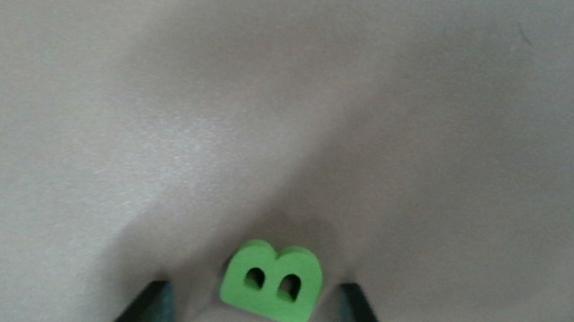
The width across the small green letter seen at (274,285) works out to 1 inch.
